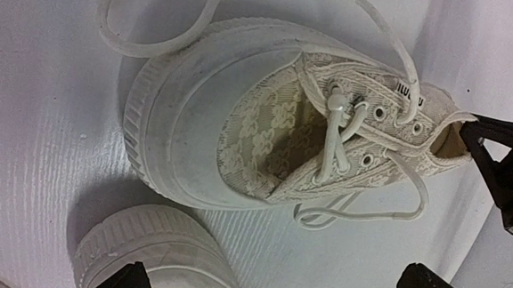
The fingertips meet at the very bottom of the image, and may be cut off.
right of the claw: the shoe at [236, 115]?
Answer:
Nope
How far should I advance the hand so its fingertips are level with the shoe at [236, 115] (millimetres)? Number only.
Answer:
47
